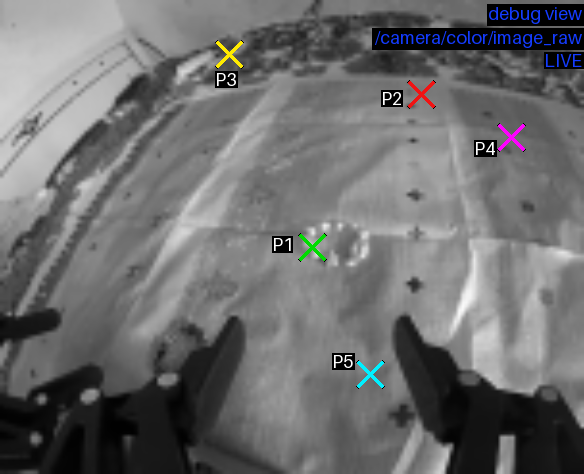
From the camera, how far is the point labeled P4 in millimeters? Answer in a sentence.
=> Relative to the camera, the point labeled P4 sits at a depth of 335 mm.
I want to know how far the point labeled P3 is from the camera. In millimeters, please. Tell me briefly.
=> The depth of the point labeled P3 is 803 mm.
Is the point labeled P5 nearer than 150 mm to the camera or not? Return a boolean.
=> false
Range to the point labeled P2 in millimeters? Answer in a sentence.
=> The scene depth at the point labeled P2 is 456 mm.
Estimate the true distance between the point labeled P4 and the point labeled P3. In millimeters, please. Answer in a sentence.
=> The segment joining the point labeled P4 and the point labeled P3 has a length of 844 mm.
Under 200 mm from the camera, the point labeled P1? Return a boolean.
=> false
